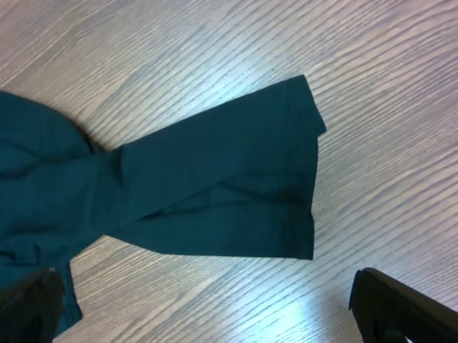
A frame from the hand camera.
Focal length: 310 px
side offset from the gripper to the fabric at (x=200, y=191) (cm): left by 1.0
gripper approach distance the fabric at (x=200, y=191) (cm): 27.8
